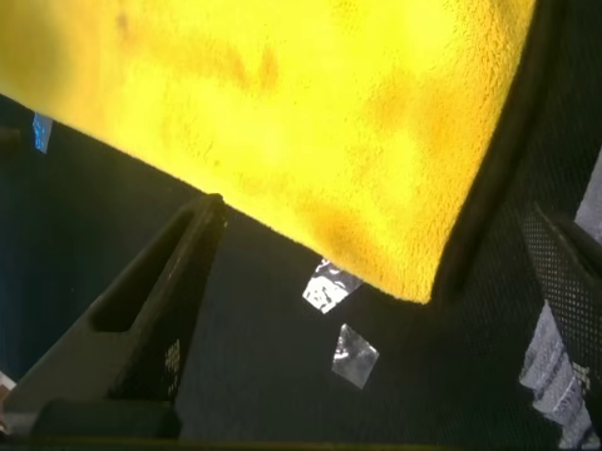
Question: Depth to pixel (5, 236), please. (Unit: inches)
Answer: 11.8 in.

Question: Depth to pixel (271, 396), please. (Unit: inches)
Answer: 8.5 in.

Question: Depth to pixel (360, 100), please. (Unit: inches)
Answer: 5.9 in.

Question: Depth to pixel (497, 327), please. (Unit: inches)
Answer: 5.9 in.

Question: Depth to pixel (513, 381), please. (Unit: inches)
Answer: 6.0 in.

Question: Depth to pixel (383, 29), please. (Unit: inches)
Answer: 5.5 in.

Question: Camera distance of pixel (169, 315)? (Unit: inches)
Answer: 3.5 in.

